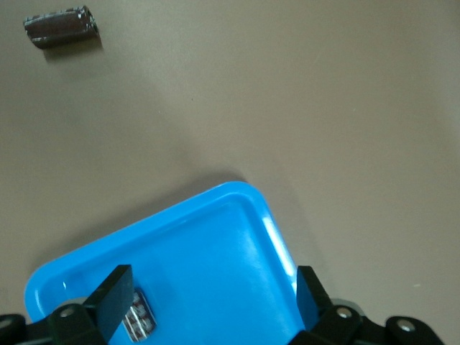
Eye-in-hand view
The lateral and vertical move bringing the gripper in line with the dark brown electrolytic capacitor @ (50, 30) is 17.1 cm to the left and 19.6 cm up.
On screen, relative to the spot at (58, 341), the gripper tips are higher.
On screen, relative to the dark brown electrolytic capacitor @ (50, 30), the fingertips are lower.
